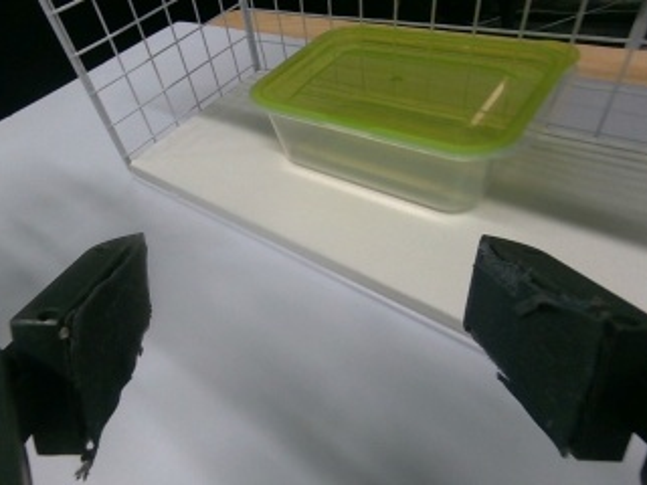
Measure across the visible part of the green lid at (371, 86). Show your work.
Actual size ≈ 15.2 cm
Opposite edges: (263, 76), (541, 102)
Size in the image = √((541 - 263)² + (102 - 76)²) = 279 px
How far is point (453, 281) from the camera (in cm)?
20.2
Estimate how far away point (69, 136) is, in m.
0.408
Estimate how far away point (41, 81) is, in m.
0.635
